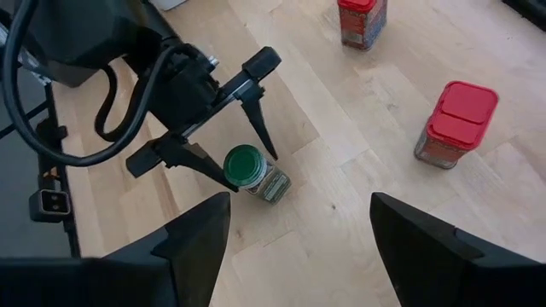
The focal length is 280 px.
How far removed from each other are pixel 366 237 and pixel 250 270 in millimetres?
152

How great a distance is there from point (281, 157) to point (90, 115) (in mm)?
401

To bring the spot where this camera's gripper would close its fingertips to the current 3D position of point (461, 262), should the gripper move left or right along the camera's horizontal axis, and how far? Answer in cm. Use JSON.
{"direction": "right", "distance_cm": 3.1}

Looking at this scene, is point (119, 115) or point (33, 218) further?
point (119, 115)

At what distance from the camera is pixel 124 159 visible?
18.68 inches

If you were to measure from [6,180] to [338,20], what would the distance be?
235.4 centimetres

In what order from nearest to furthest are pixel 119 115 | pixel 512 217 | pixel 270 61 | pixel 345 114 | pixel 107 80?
pixel 270 61
pixel 512 217
pixel 345 114
pixel 119 115
pixel 107 80

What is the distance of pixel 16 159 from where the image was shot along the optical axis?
1.846m

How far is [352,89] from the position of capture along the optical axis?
389mm

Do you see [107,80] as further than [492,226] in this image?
Yes

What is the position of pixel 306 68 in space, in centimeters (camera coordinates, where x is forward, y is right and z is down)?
(42.2, 5.1, -13.1)

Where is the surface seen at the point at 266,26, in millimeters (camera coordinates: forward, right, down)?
(470, -11, -218)

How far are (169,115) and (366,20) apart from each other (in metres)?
0.272

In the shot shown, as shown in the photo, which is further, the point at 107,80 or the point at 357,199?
the point at 107,80

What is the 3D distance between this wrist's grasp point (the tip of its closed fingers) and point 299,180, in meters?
0.264

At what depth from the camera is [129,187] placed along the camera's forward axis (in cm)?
45.3

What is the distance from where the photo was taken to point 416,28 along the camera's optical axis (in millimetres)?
388

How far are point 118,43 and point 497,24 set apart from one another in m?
0.443

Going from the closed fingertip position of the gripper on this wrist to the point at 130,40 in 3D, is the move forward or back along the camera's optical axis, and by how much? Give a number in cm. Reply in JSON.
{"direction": "forward", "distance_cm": 9.5}

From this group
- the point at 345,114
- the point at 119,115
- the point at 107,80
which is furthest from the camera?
the point at 107,80

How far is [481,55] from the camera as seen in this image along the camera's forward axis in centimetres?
35.0

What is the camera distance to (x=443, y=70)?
0.359 meters

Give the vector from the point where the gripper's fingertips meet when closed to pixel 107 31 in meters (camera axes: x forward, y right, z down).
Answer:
(0.071, -0.120, -0.099)

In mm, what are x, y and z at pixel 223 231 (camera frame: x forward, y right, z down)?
(95, -17, 27)

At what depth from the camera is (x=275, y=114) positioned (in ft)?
1.355

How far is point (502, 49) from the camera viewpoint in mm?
345

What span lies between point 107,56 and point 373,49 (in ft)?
1.123
